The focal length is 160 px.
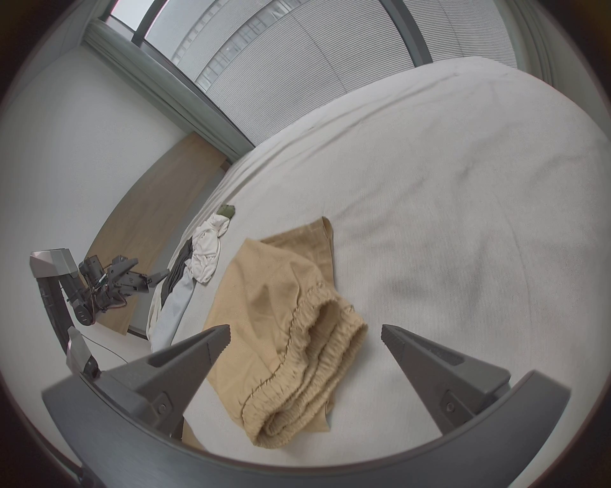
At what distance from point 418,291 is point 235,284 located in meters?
0.249

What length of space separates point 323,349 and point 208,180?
1.384 m

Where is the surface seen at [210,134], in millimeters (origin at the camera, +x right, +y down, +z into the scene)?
(-758, -885, 1055)

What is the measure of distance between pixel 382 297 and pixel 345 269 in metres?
0.054

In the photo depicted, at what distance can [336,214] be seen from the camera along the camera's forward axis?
24.1cm

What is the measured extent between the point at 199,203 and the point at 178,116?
78.3 cm

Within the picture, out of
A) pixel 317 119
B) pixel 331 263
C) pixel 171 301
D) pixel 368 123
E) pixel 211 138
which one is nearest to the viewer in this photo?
pixel 331 263

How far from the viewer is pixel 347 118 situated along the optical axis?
1.411 ft

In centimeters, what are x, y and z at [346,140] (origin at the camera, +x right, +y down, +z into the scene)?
(10.2, -25.5, 35.3)

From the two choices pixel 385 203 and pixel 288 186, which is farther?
pixel 288 186

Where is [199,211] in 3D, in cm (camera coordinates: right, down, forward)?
(-75.2, -24.3, 104.1)

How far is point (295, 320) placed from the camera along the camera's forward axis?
13.9 centimetres

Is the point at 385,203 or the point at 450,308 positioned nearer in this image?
the point at 450,308

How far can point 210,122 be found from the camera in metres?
0.959

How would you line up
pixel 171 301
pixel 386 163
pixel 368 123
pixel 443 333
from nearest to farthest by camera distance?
pixel 443 333
pixel 386 163
pixel 368 123
pixel 171 301

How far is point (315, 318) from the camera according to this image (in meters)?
0.122

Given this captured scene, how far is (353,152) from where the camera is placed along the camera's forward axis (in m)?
0.307

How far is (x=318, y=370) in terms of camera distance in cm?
11.8

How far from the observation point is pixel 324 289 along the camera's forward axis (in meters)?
0.138

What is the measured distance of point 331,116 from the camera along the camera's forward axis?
53.2cm

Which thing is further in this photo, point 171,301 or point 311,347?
point 171,301

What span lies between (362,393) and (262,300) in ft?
0.464

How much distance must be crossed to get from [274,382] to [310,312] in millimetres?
75
